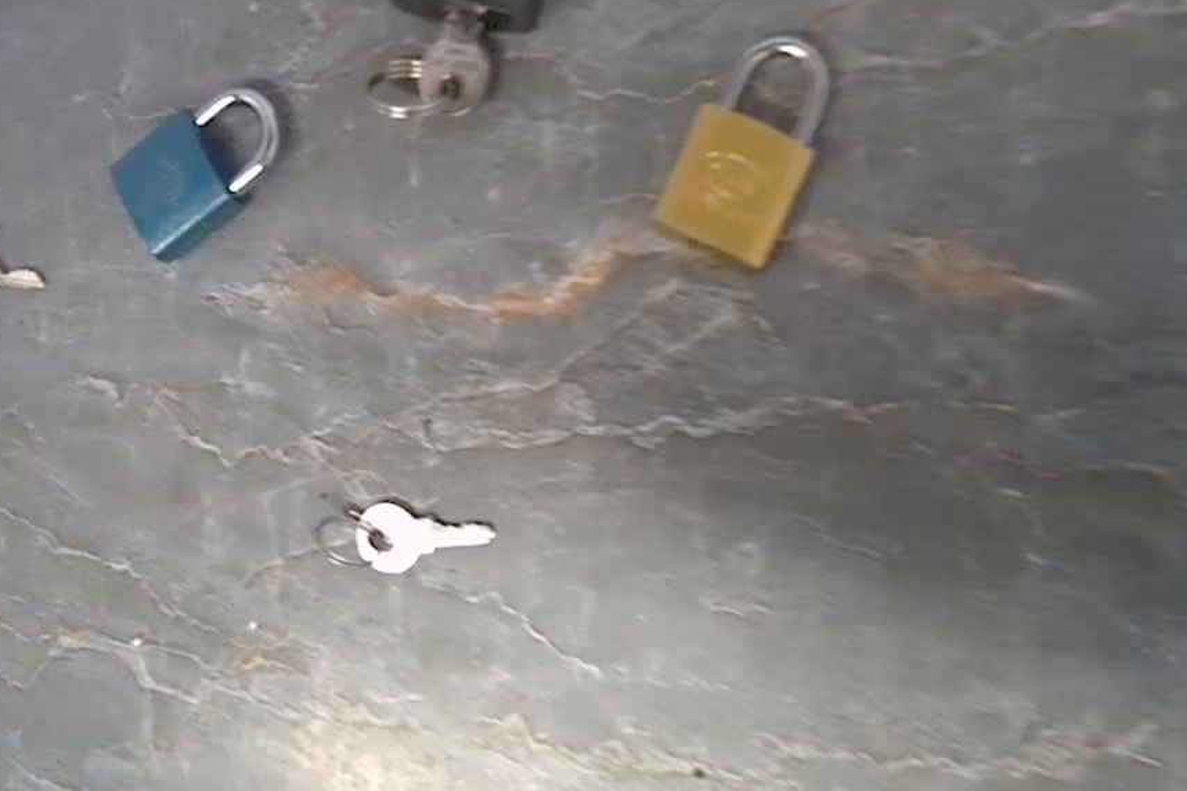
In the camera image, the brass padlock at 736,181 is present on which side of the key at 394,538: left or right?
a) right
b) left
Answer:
a)
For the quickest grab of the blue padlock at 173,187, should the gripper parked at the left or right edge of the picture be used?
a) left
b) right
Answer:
a)
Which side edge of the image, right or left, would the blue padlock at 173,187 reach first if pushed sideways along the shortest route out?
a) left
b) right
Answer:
a)
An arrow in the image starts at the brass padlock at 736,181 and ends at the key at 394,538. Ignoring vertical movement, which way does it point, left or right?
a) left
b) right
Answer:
a)
